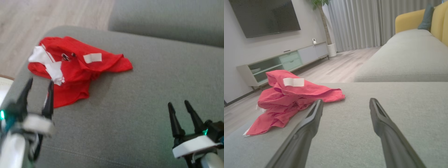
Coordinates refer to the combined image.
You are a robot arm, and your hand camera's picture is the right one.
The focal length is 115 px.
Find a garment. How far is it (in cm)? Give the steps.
Location: (293, 98)
Endpoints: (273, 70), (294, 115)
Size in pixels = sqrt((294 - 273)**2 + (115 - 70)**2) = 50 px
Actual size ~ 14.9 cm
Depth = focal length * actual size / size in pixels = 115 * 14.9 / 50 = 34.3 cm
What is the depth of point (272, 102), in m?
0.308
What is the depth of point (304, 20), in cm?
298.4
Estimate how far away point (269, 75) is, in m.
0.343
